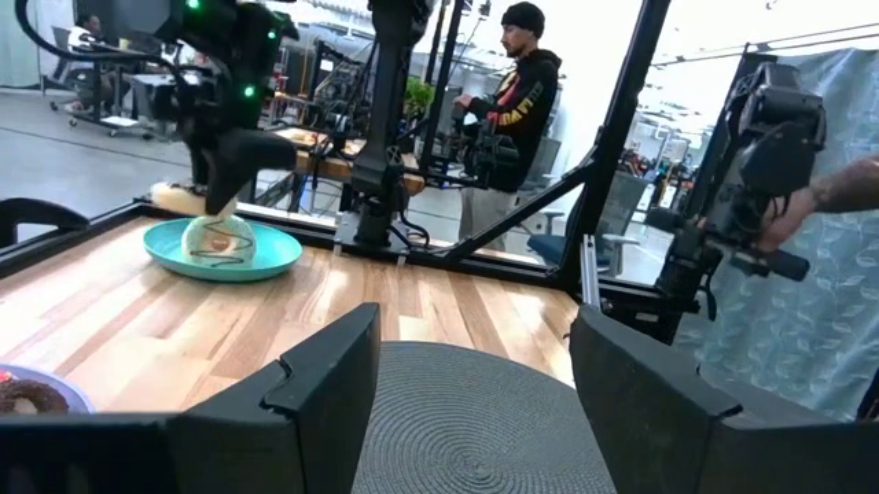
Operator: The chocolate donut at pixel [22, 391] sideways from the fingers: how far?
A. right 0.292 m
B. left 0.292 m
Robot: B
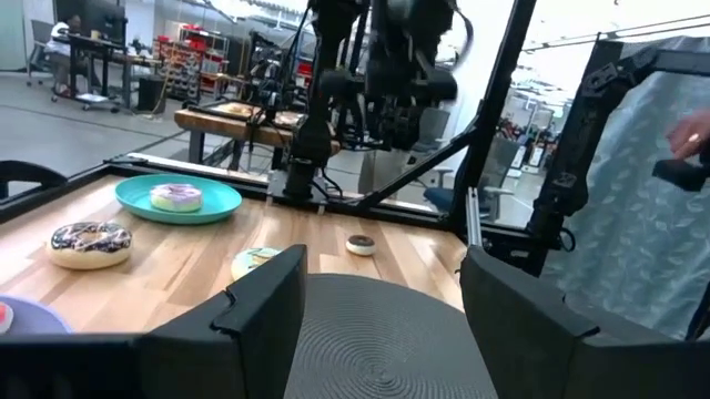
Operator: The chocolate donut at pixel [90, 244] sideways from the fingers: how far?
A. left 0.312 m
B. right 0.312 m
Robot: A
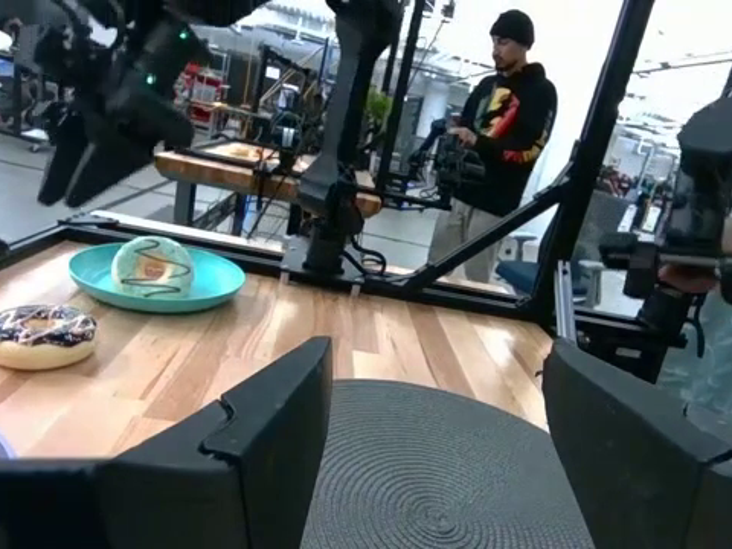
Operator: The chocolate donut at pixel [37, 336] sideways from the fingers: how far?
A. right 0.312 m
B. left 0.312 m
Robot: B
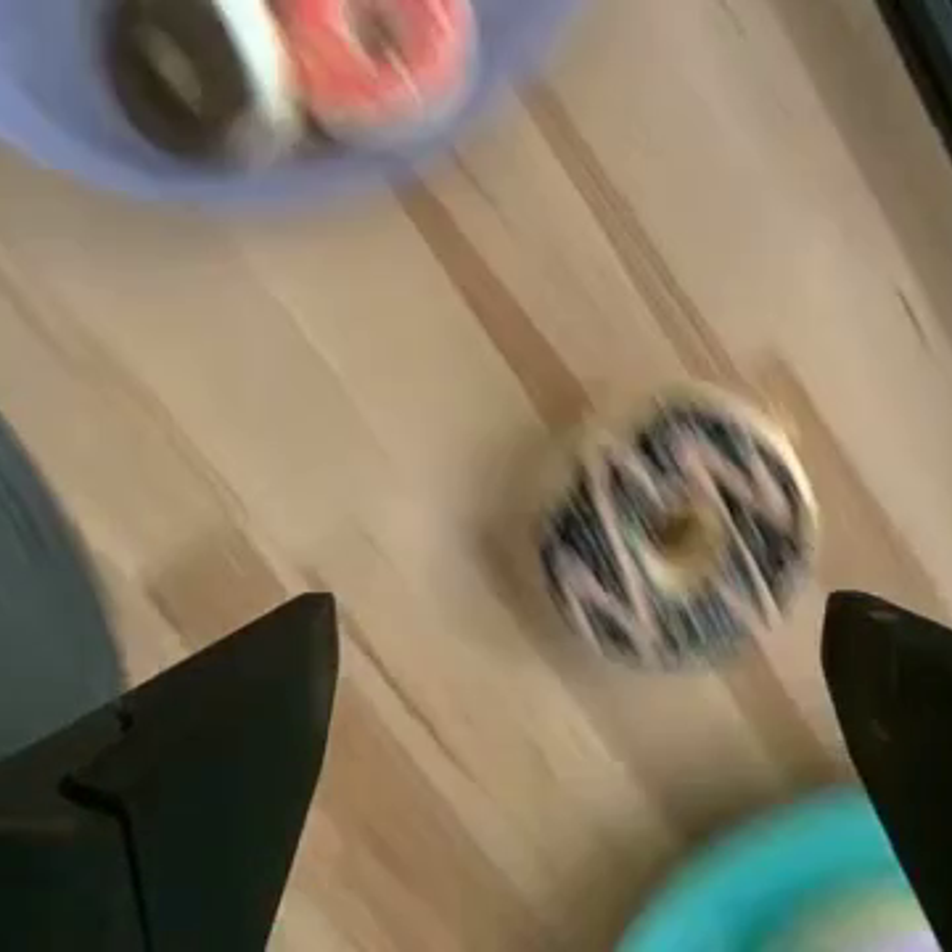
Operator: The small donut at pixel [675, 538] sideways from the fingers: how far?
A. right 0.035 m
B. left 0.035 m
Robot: A
